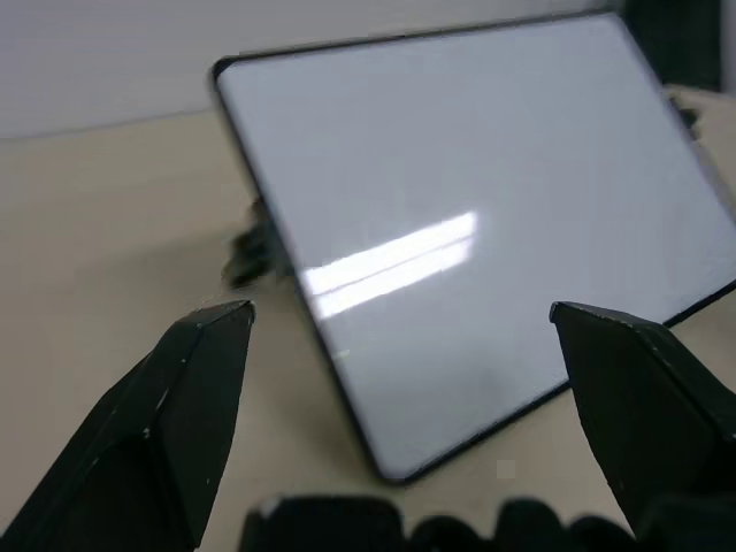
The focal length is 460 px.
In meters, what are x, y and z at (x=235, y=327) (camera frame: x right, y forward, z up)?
(-0.027, 0.093, -0.010)

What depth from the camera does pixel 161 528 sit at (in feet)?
0.214

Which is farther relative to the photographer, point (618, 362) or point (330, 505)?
point (618, 362)

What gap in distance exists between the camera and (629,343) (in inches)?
2.97

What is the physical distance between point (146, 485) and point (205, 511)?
16 mm

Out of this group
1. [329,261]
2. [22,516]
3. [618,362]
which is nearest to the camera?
[22,516]

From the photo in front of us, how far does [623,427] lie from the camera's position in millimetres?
77

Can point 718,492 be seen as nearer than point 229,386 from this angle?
Yes

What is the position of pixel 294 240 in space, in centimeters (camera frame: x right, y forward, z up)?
(-3.1, 19.4, 1.6)

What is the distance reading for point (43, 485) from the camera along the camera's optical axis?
55 mm

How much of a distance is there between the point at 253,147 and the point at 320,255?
0.184 feet

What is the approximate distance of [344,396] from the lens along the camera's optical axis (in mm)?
184

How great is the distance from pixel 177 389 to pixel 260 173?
146 millimetres

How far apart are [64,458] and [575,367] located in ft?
0.299

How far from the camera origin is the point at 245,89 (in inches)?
7.94

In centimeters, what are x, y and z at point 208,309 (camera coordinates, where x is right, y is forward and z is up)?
(-3.3, 9.3, -0.7)

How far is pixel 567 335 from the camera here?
0.320ft

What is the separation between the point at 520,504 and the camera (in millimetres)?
58

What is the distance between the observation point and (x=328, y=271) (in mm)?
193

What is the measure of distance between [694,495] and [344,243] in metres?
0.154

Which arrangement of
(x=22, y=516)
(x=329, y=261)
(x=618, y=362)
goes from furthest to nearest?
(x=329, y=261) > (x=618, y=362) > (x=22, y=516)

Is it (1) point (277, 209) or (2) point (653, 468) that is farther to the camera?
(1) point (277, 209)

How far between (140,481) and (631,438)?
76mm
